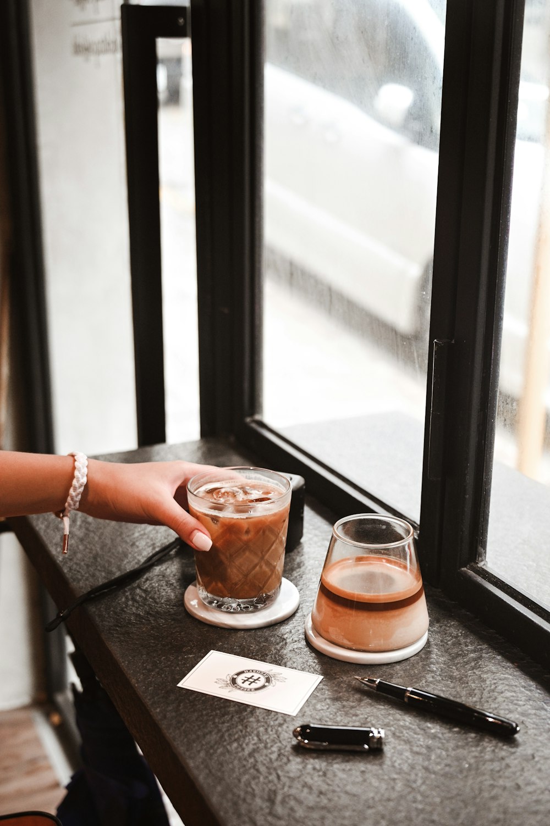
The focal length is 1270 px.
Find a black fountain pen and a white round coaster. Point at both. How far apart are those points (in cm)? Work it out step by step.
Black fountain pen: pixel (443, 706), depth ≈ 85.7 cm
White round coaster: pixel (359, 654), depth ≈ 91.8 cm
Difference across the image ≈ 5.7 cm
Depth difference = 91.8 - 85.7 = 6.1 cm
Straight-line distance = √(difference across the image² + depth difference²) = √(5.7² + 6.1²) = 8.3 cm
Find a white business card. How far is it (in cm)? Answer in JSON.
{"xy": [251, 682], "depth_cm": 89.9}
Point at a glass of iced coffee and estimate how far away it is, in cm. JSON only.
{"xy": [240, 535], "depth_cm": 95.6}
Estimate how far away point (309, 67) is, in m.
1.212
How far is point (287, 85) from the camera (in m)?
1.255
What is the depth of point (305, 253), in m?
1.282
